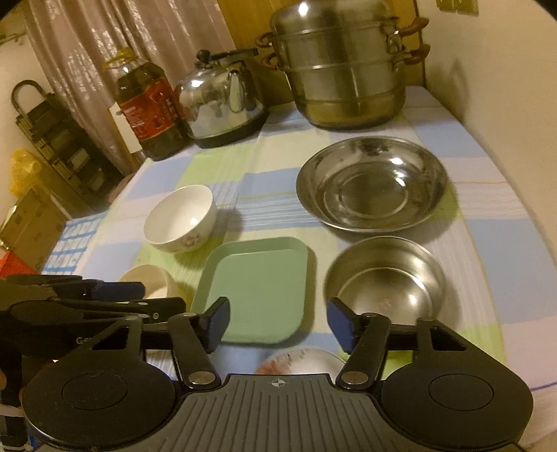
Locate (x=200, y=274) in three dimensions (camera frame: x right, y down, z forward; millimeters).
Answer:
(-110, 49, 356)

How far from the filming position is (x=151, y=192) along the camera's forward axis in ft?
1.865

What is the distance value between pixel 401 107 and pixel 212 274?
496mm

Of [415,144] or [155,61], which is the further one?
[155,61]

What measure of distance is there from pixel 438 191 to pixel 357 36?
297mm

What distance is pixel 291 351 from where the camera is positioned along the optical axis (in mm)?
226

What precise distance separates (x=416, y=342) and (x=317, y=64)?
47.8 cm

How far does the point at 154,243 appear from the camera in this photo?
0.337m

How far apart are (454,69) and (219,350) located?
0.673 meters

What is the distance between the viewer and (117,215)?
0.552m

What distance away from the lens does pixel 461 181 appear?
318 mm

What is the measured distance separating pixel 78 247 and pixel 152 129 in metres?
0.949

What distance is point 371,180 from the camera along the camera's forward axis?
14.54 inches

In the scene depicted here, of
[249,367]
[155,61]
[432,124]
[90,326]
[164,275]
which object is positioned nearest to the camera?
[90,326]

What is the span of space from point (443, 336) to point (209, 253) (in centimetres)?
34.4

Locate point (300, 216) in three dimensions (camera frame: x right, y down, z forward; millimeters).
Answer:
(31, -34, 370)

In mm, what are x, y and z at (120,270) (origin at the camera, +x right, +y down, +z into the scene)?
(-289, 55, 414)

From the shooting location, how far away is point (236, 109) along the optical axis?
0.541m

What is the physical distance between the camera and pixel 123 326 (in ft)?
0.249

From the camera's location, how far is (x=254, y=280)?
12.49 inches

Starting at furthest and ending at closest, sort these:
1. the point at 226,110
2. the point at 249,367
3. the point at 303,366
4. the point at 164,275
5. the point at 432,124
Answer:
1. the point at 226,110
2. the point at 432,124
3. the point at 164,275
4. the point at 249,367
5. the point at 303,366

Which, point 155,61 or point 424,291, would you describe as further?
point 155,61
